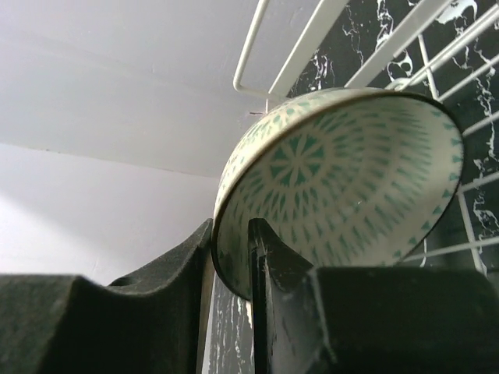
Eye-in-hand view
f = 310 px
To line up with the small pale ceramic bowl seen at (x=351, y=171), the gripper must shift right.
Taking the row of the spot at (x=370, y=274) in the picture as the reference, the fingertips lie above it.
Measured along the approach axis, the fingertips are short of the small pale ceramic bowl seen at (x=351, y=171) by 0.04m.
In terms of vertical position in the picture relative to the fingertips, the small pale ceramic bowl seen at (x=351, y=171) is further up.
